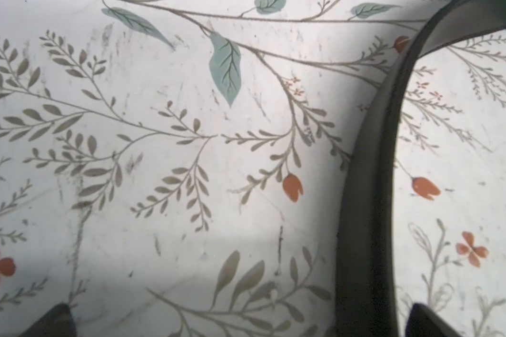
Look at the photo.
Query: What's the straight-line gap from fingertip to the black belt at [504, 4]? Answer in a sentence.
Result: The straight-line distance between the gripper tips and the black belt at [504, 4] is 197 mm.
